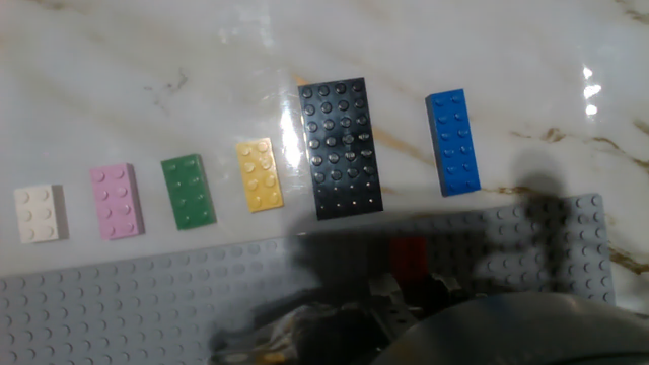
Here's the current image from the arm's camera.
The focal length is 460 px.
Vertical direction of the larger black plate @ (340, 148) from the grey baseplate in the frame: up
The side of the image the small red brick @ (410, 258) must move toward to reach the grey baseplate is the left.
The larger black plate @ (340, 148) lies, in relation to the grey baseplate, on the right side of it in the image.
